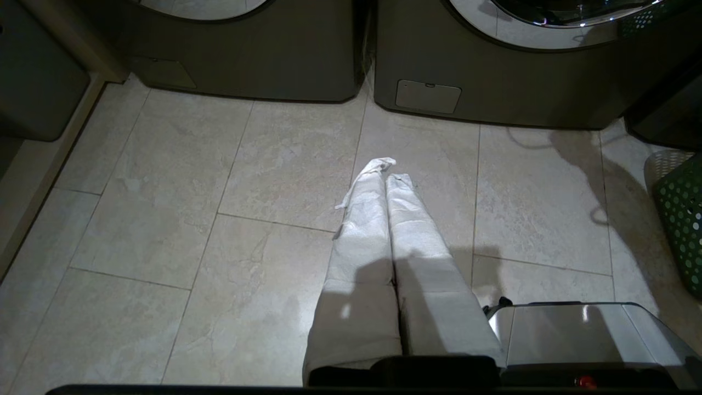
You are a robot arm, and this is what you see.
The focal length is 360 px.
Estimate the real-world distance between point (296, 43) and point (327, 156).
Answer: ~31.0 centimeters.
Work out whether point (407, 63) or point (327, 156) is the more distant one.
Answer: Point (327, 156).
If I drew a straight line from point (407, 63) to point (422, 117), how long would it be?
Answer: ~22.6 centimeters.
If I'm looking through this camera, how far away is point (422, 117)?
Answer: ~105.5 centimeters.
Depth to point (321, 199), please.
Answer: ~97.3 centimeters.
